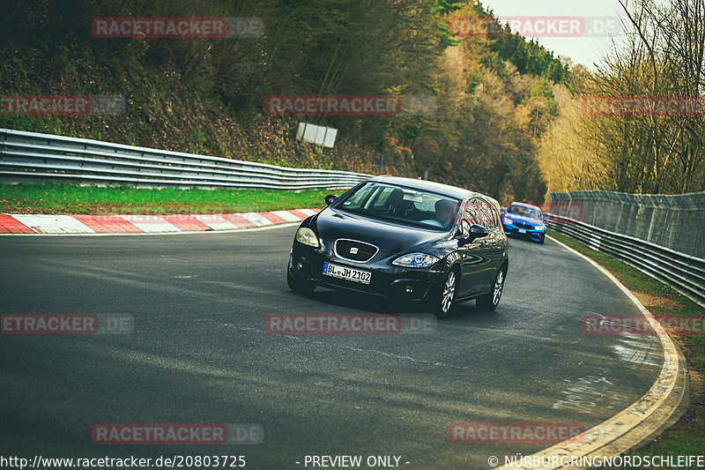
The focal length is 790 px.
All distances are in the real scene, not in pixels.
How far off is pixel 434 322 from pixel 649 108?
26.9 m

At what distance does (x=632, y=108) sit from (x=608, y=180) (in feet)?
54.7

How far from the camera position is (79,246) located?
11430 mm

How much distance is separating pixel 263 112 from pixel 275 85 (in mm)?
1589

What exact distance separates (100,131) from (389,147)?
50.8 meters

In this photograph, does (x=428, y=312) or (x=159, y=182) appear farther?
(x=159, y=182)

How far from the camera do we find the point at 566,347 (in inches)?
369

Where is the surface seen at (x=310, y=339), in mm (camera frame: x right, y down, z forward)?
(-401, 995, 7562)

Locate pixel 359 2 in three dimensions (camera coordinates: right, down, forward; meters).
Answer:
(0.46, -14.22, 48.31)

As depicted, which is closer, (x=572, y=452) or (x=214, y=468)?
(x=214, y=468)

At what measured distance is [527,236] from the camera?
33.8 m

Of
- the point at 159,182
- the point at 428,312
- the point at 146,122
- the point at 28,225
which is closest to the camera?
the point at 428,312

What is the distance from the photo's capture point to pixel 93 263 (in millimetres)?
10133

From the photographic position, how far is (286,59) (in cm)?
4241

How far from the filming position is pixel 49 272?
29.5ft

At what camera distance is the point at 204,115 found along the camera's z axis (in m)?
34.3

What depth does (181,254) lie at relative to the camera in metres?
12.2

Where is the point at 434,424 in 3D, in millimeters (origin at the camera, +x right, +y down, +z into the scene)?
(557, 1280, 5340)

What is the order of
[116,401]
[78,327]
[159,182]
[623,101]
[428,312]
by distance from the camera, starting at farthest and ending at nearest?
[623,101], [159,182], [428,312], [78,327], [116,401]

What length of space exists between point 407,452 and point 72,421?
192cm

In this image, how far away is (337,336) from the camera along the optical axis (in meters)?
7.88

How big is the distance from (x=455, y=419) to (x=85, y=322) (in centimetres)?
333

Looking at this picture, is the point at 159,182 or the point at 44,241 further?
the point at 159,182
